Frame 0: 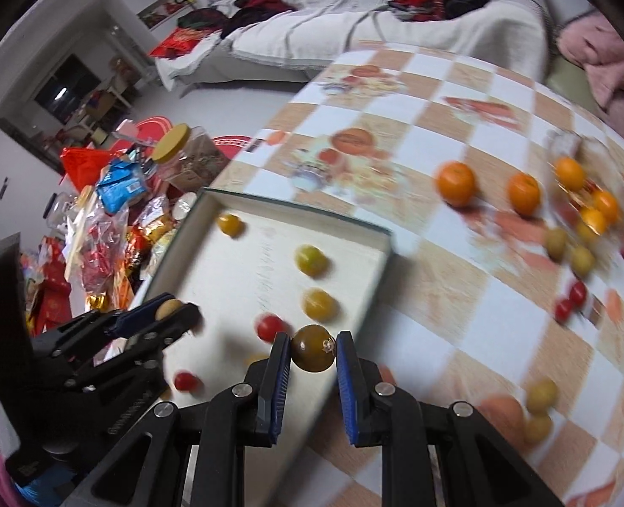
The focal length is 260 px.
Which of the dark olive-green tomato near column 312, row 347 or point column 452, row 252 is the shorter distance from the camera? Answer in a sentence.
Between the dark olive-green tomato near column 312, row 347 and point column 452, row 252, the one that comes first in depth is the dark olive-green tomato near column 312, row 347.
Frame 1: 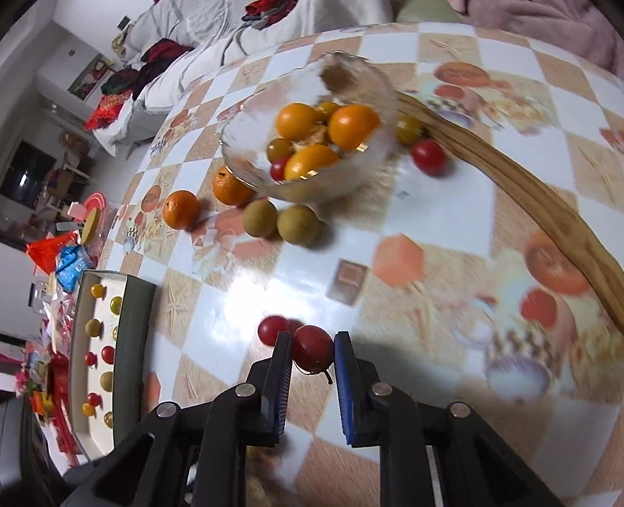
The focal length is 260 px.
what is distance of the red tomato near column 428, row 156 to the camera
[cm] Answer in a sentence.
Seen from the camera, the red tomato near column 428, row 156 lies at a depth of 13.9 centimeters.
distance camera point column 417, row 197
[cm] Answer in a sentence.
From where the picture was taken, point column 417, row 197 is about 14.9 centimeters away.
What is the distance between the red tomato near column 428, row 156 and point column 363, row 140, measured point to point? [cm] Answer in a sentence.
The Euclidean distance from the red tomato near column 428, row 156 to point column 363, row 140 measures 4.1 centimeters.
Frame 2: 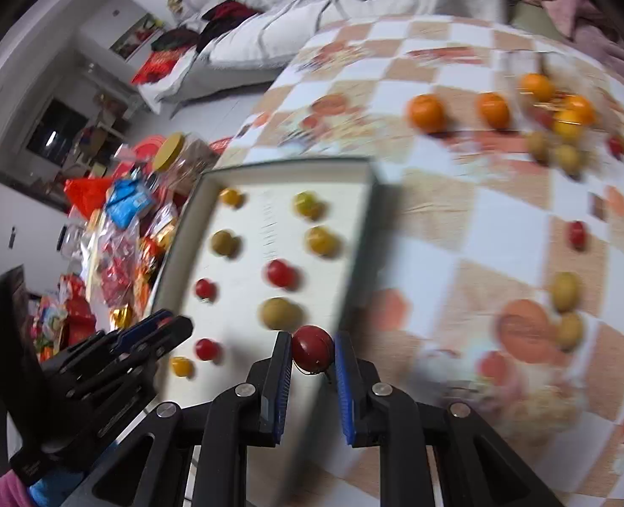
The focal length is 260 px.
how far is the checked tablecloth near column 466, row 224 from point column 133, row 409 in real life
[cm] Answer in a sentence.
The 3D distance between point column 133, row 409 and the checked tablecloth near column 466, row 224 comes to 24.2 centimeters.
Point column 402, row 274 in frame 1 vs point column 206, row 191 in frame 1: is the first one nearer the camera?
yes
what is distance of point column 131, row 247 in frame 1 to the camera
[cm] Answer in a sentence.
Point column 131, row 247 in frame 1 sits 29.4 centimeters from the camera.
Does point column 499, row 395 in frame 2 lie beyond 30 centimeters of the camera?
no
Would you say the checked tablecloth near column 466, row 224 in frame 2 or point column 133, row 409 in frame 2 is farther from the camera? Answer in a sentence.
Of the pair the checked tablecloth near column 466, row 224 in frame 2 and point column 133, row 409 in frame 2, the one farther out is the checked tablecloth near column 466, row 224 in frame 2.
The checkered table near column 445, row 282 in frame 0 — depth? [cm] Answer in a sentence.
From where the picture was taken, the checkered table near column 445, row 282 in frame 0 is about 18.1 centimeters away.
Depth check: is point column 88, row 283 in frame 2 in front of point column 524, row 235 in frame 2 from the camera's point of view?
no
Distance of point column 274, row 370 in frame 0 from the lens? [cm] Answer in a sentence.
The distance from the camera to point column 274, row 370 in frame 0 comes out to 8.7 centimeters.
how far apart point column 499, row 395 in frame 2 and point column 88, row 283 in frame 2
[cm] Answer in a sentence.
A string stretched from point column 499, row 395 in frame 2 to point column 88, row 283 in frame 2 would measure 87.9 centimeters.
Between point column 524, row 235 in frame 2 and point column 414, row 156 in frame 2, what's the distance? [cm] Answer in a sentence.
The 3D distance between point column 524, row 235 in frame 2 and point column 414, row 156 in frame 2 comes to 11.4 centimeters.
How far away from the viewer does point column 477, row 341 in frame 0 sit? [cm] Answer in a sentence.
Point column 477, row 341 in frame 0 lies at roughly 15.4 centimeters from the camera.
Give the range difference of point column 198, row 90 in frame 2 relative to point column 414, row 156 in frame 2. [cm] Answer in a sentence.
Point column 198, row 90 in frame 2 sits deeper in the scene than point column 414, row 156 in frame 2, by 133.8 centimeters.
